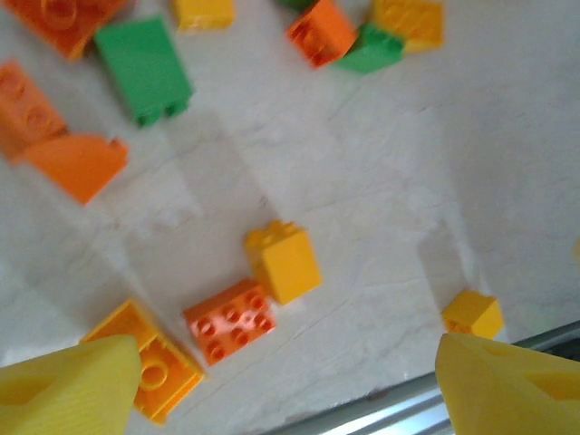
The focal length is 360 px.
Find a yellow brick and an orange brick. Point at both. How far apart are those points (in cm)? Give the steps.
Yellow brick: pixel (283, 263), depth ≈ 20.9 cm
Orange brick: pixel (231, 321), depth ≈ 20.7 cm
Difference in the image plane ≈ 4.5 cm
Depth difference = 20.9 - 20.7 = 0.2 cm
Straight-line distance = √(difference in the image plane² + depth difference²) = √(4.5² + 0.2²) = 4.5 cm
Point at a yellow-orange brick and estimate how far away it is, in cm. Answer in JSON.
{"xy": [155, 372], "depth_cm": 17.3}
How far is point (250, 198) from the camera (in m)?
0.229
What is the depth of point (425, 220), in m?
0.305
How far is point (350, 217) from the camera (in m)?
0.267
